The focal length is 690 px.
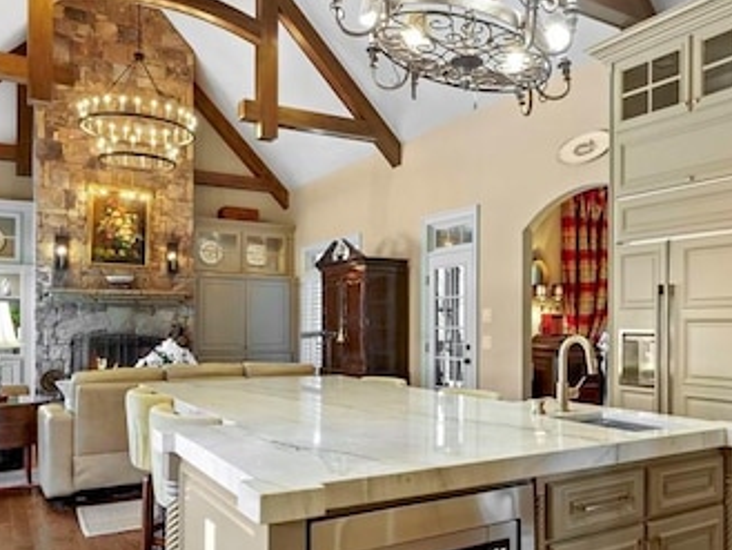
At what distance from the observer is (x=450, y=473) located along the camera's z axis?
5.64 feet

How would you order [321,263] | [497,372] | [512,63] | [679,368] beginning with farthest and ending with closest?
[321,263] → [497,372] → [679,368] → [512,63]

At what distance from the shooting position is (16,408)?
5.64 m

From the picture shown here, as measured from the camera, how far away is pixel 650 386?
3.88m

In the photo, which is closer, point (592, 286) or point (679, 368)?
point (679, 368)

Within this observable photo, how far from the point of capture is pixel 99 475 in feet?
16.9

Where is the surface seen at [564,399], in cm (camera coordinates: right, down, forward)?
(78, 49, 262)

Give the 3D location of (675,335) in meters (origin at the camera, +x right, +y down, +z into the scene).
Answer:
(1.74, 0.34, 3.72)

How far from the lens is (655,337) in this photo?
382 cm

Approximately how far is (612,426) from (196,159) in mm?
9440

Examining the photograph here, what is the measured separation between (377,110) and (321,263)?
199 cm

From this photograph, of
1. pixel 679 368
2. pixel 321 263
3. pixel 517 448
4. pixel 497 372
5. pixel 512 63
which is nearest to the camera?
pixel 517 448

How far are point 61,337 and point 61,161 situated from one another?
2286mm

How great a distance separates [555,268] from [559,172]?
12.7 feet

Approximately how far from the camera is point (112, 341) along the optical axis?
966 cm

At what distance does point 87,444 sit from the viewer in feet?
16.9

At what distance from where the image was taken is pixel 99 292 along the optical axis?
9.46 m

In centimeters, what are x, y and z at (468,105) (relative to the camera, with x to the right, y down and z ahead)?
(107, -171, 709)

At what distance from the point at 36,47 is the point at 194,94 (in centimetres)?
434

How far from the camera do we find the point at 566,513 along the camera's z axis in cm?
195

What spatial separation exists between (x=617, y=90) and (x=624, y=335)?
4.94 ft

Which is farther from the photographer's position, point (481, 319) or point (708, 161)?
point (481, 319)

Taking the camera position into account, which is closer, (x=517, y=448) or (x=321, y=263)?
(x=517, y=448)
